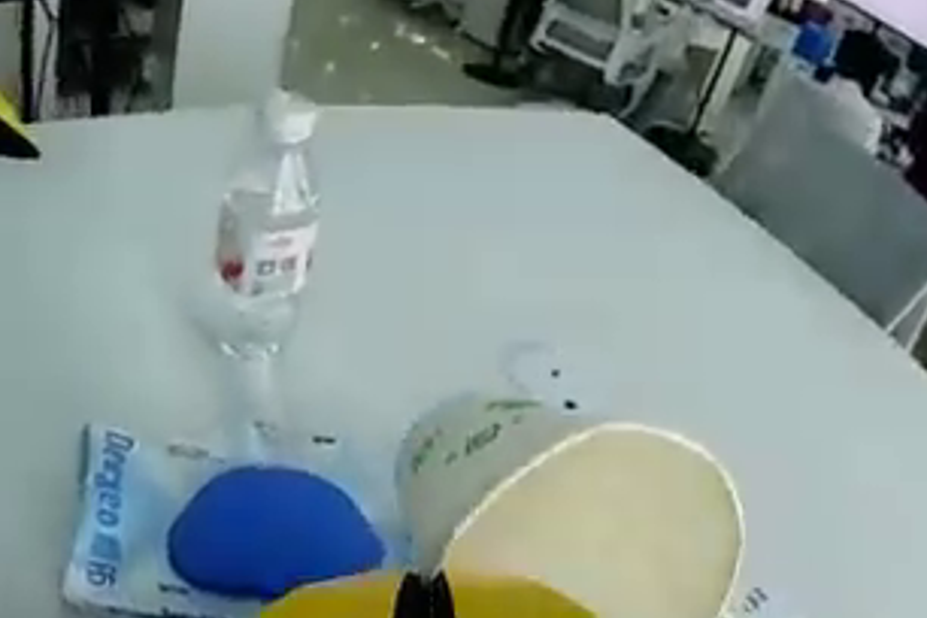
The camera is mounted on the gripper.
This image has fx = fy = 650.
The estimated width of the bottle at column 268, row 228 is 0.059 meters.
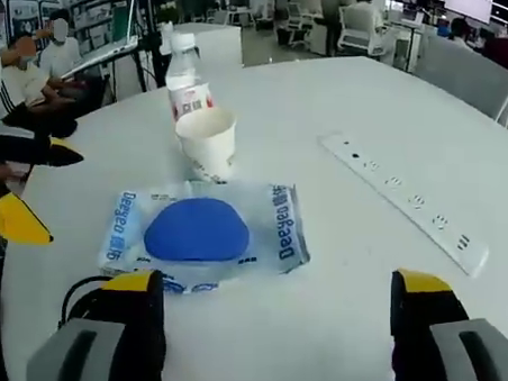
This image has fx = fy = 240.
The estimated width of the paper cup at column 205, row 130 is 0.061 meters.
